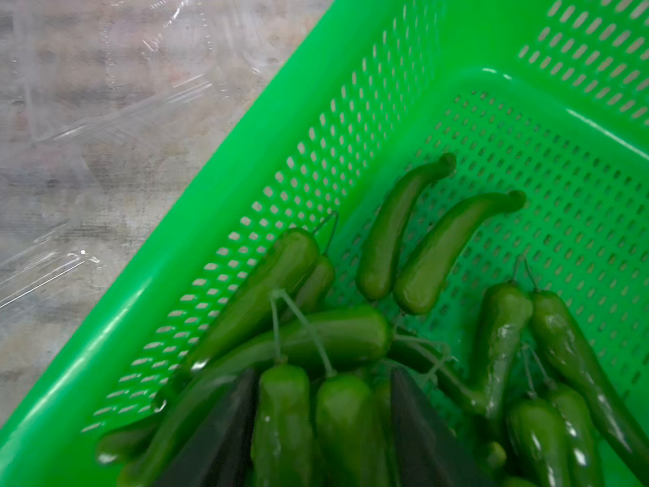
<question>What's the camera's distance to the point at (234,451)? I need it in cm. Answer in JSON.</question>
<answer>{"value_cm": 7.4}</answer>
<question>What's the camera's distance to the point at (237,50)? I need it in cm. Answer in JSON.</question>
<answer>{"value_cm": 22.0}</answer>
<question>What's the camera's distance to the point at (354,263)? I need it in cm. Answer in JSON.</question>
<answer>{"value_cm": 18.1}</answer>
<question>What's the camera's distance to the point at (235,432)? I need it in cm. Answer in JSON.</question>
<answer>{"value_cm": 7.4}</answer>
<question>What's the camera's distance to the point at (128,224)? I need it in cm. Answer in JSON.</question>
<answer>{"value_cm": 20.8}</answer>
